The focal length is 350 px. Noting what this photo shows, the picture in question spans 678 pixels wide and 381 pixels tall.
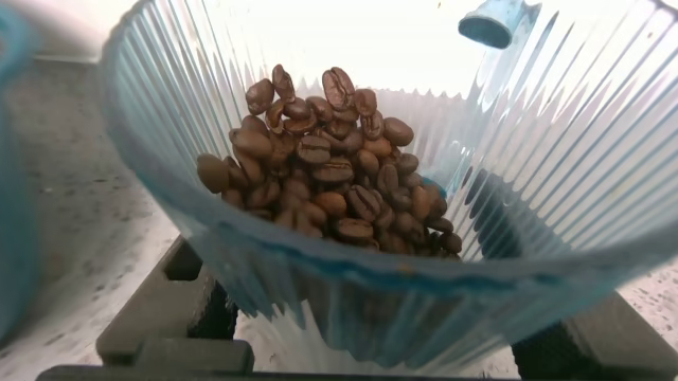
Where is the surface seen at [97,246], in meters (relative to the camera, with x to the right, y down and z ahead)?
(-0.115, 0.025, 0.164)

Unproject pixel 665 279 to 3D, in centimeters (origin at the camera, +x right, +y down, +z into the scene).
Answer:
(18.3, 4.8, 18.9)

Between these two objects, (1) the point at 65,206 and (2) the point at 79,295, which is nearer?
(2) the point at 79,295

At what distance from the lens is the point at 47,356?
138mm

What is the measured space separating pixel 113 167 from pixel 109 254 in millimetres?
52

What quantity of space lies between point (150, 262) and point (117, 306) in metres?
0.02

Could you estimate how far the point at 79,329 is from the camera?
14.4 centimetres

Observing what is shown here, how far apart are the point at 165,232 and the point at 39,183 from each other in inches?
2.91

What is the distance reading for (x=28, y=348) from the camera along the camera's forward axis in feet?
0.46

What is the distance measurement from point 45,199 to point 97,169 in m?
0.03

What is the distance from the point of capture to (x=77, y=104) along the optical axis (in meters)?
0.21

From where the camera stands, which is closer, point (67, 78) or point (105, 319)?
point (105, 319)

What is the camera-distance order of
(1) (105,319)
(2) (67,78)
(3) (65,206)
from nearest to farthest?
(1) (105,319) → (3) (65,206) → (2) (67,78)

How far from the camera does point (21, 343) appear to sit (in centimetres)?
14.0

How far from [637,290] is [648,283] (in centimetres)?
1.0

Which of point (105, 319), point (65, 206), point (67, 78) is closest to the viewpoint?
point (105, 319)

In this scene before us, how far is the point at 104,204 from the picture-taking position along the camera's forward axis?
0.577 ft

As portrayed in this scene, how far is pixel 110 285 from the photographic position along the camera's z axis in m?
0.15

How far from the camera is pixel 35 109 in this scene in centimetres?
20.3

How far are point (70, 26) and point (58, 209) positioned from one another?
0.13 m

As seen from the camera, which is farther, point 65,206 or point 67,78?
point 67,78

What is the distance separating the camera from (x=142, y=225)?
17.2 cm

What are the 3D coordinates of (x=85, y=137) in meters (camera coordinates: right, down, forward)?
(-0.145, -0.033, 0.197)
